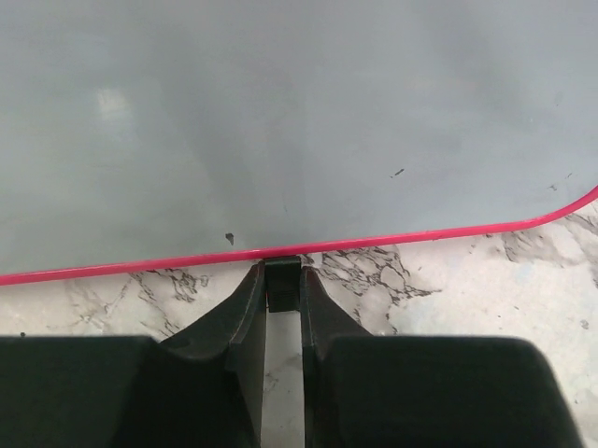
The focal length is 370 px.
Operator: How far do you reckon the spot at (317, 196) is from the spot at (250, 128) in inches? Leave out the unit.
Robot: 1.7
Operator: How far into the scene is the spot at (46, 287), counting from the camera in inches? Leave out the unit.
Robot: 6.0
Operator: What's the distance to the spot at (38, 88) from the camera position in inches? Leave out the unit.
Robot: 6.5
